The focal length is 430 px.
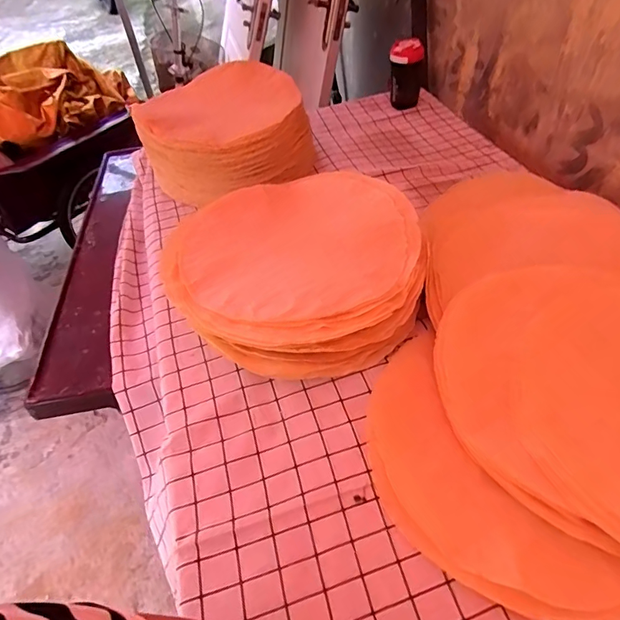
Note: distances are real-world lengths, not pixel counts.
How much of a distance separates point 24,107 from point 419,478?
1931 mm

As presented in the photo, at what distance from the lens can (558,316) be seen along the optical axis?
23.66 inches

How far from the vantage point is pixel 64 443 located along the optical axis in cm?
141.9

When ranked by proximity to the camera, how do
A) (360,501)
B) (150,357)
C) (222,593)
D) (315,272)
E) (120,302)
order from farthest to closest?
1. (120,302)
2. (150,357)
3. (315,272)
4. (360,501)
5. (222,593)

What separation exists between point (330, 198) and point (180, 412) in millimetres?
421

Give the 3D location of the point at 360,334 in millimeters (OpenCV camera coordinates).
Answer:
(67, 33, 575)

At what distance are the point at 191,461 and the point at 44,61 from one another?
1.885 meters

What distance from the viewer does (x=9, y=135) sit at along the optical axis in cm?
162.8

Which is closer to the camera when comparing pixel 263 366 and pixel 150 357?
pixel 263 366

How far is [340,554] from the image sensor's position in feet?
1.543

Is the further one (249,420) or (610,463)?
(249,420)

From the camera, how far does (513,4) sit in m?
0.989

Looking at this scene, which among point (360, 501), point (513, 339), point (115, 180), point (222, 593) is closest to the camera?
point (222, 593)

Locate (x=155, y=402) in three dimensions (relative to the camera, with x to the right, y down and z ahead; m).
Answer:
(-0.242, 0.145, 0.674)

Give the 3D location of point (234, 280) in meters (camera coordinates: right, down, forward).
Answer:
(-0.114, -0.044, 0.647)

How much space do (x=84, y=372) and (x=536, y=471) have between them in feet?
2.188

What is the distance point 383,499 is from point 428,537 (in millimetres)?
61

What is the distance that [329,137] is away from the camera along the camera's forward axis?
106.5 cm

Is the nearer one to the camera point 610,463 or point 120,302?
point 610,463

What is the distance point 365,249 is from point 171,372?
13.72 inches

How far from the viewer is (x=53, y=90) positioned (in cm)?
172.8

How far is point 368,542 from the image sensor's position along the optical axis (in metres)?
0.477

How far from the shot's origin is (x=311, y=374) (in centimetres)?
59.5
